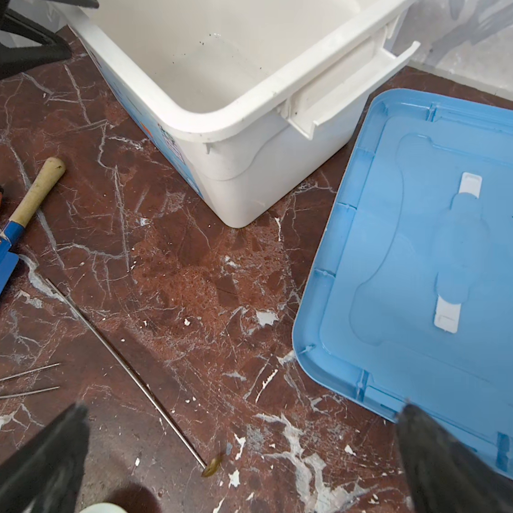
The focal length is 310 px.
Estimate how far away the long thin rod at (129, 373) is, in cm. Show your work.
Actual size ≈ 21.4 cm
Edges: (63, 294), (207, 466)
Size in pixels = √((207 − 63)² + (466 − 294)²) = 224 px
Depth = focal length × actual size ÷ size in pixels = 310 × 21.4 ÷ 224 = 29.6 cm
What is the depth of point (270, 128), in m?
0.22
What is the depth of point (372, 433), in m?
0.25
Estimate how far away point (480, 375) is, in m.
0.26
